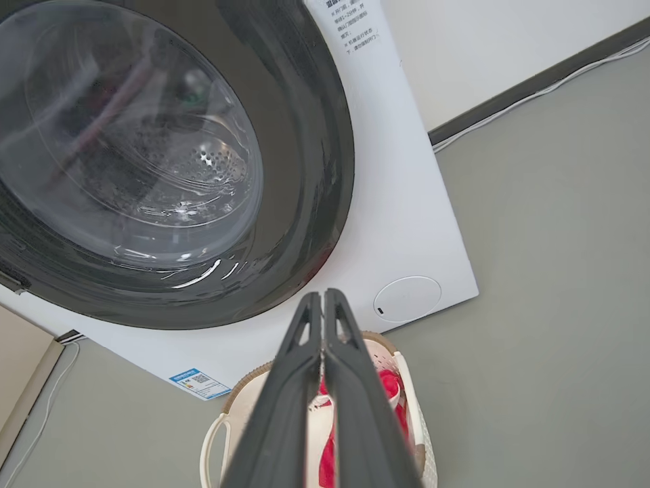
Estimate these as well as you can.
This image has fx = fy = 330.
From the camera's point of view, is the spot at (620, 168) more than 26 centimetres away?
Yep
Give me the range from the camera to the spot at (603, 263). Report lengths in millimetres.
517 millimetres
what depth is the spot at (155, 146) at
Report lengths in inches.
16.4 inches
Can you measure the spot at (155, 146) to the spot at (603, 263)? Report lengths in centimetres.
66.6 centimetres
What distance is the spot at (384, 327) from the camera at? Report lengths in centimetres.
59.8 centimetres
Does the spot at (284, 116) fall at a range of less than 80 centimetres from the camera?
Yep
